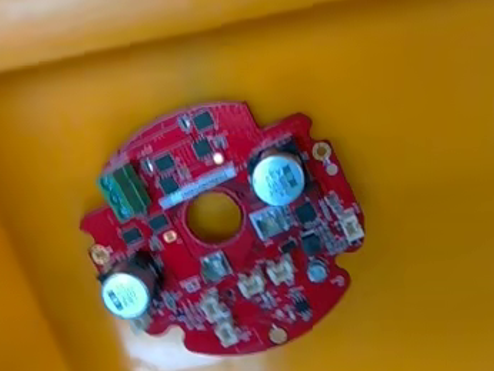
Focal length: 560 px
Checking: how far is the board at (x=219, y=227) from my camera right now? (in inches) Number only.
7.6
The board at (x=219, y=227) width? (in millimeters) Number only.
91
